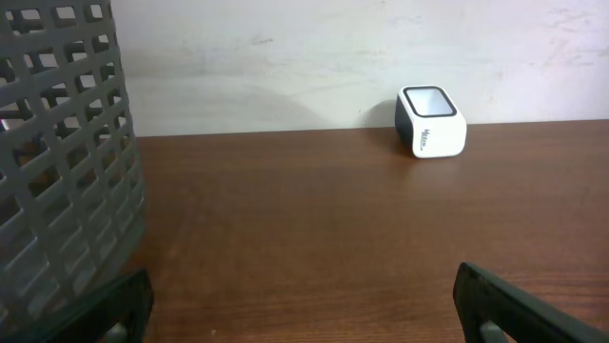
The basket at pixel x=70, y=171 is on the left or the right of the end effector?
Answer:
Left
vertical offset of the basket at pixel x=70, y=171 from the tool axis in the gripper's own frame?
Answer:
Down 2.5cm
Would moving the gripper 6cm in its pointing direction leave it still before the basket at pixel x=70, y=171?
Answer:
Yes
